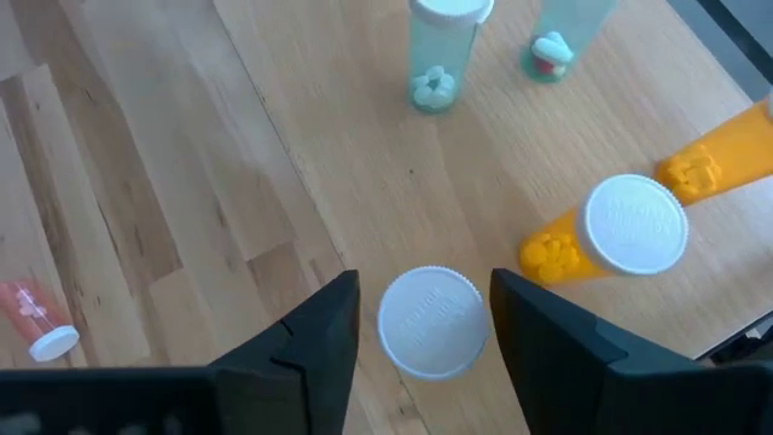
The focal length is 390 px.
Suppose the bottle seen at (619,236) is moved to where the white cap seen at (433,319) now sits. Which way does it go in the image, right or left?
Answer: left
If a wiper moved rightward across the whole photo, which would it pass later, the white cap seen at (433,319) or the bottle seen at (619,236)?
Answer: the bottle
